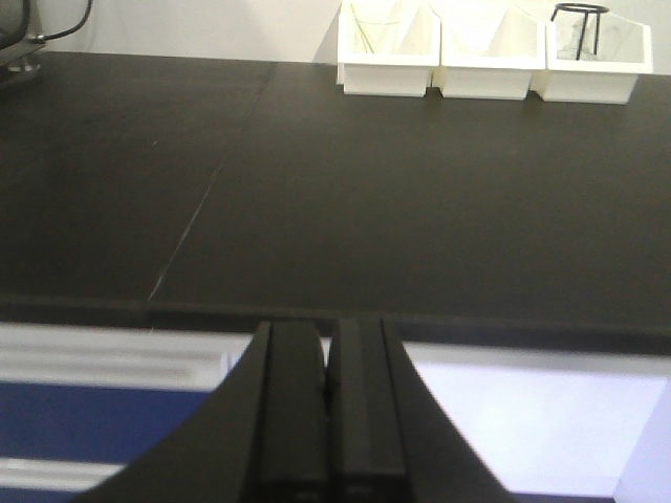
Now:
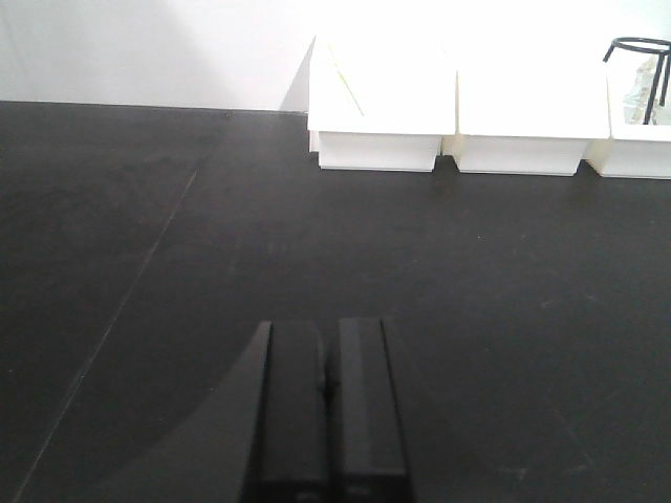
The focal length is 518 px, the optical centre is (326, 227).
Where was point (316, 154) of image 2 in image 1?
[341, 86]
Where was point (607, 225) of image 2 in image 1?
[538, 124]
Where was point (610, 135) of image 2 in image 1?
[546, 67]
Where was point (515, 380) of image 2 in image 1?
[457, 180]
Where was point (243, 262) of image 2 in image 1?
[297, 133]
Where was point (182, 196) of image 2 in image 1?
[252, 104]
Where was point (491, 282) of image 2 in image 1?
[452, 145]
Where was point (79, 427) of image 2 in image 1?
[220, 185]
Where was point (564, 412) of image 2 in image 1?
[481, 190]
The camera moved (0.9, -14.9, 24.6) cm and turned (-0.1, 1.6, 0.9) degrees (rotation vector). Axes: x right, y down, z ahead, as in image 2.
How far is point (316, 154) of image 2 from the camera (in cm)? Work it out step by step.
In image 1: (341, 86)
Lens distortion: small
Without the rotation = (341, 86) rotated by (0.1, -1.6, -0.9) degrees = (324, 85)
Shift in y = 85 - 154 = -69 px
Pixels from centre = 85 - 227 = -142 px
Depth = (focal length * move down - pixels from centre * move ahead) / shift = (518 * (-14.9) - (-142) * 24.6) / (-69) = (-7718.2 - (-3493.2)) / (-69) = -4225 / (-69) = 61.2 cm
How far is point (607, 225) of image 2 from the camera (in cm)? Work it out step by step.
In image 1: (538, 124)
Lens distortion: small
Without the rotation = (538, 124) rotated by (0.1, -1.6, -0.9) degrees = (520, 121)
Shift in y = 121 - 225 = -104 px
Pixels from centre = 121 - 227 = -106 px
Depth = (focal length * move down - pixels from centre * move ahead) / shift = (518 * (-14.9) - (-106) * 24.6) / (-104) = (-7718.2 - (-2607.6)) / (-104) = -5110.6 / (-104) = 49.1 cm
